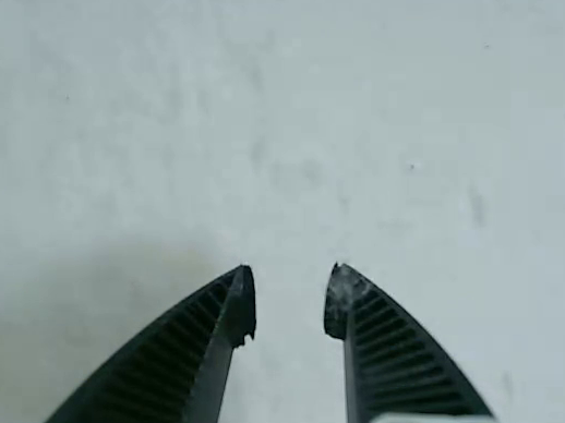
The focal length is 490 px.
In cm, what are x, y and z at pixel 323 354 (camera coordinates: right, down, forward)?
(1.5, 5.3, 17.8)

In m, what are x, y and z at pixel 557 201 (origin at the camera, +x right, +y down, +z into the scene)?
(0.124, -0.005, 0.220)

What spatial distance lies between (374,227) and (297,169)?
38 millimetres

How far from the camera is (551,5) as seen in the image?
249 millimetres

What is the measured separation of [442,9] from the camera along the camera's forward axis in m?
0.228

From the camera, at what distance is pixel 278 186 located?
18.9cm

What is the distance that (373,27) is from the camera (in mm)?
216

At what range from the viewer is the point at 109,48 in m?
0.185

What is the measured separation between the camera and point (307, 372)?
0.175 meters

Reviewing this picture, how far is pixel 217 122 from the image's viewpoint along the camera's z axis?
189 mm

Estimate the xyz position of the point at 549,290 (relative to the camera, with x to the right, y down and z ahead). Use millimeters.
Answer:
(116, 34, 211)

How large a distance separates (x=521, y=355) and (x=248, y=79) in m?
0.158

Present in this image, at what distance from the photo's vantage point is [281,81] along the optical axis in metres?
0.200

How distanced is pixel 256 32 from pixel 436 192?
9.8 centimetres

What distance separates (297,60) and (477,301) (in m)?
0.123

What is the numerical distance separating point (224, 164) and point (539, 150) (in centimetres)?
14.6

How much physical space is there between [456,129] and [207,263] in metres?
0.124

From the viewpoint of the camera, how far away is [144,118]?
18.2cm
